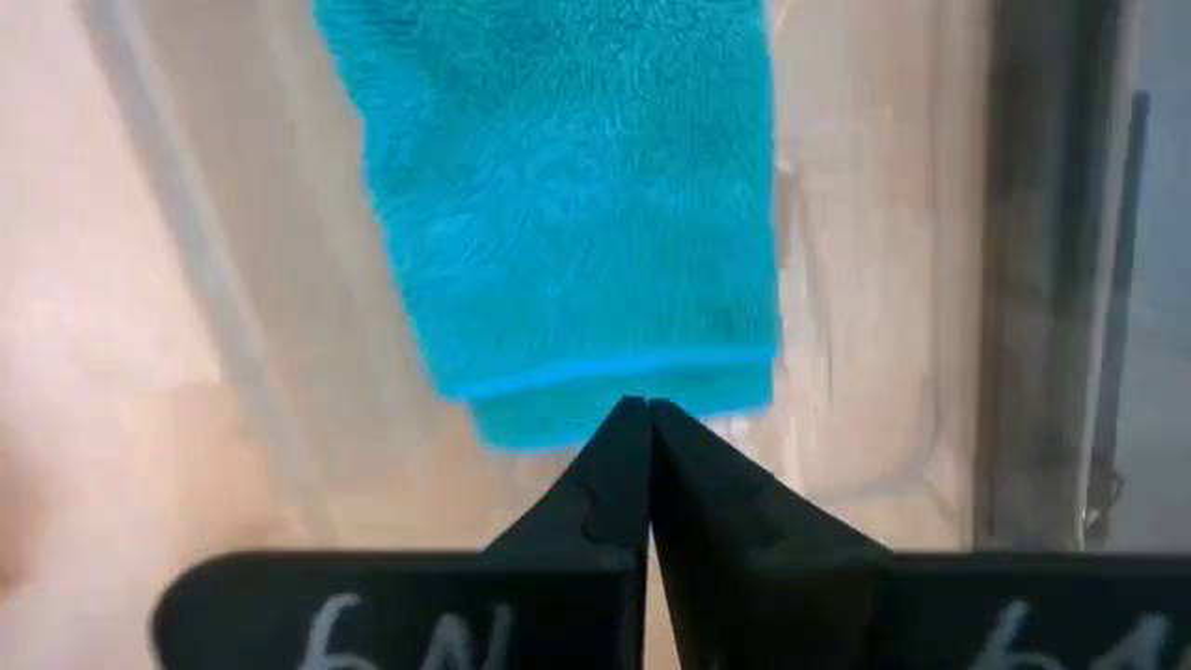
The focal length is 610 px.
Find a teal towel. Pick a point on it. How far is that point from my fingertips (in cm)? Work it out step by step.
Where the fingertips would meet: pixel (649, 441), depth ≈ 10.9 cm
Teal towel: pixel (566, 177), depth ≈ 14.0 cm
Ahead = object depth - fingertip depth = 14.0 - 10.9 = 3.1 cm
Right of the fingertips ≈ -1.6 cm
Down from the fingertips ≈ -5.5 cm
Total distance = √(ahead² + right² + down²) = √(3.1² + (-1.6)² + (-5.5)²) = 6.5 cm
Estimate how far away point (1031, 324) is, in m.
0.18
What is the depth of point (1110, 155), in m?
0.16
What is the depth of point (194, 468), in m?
0.21
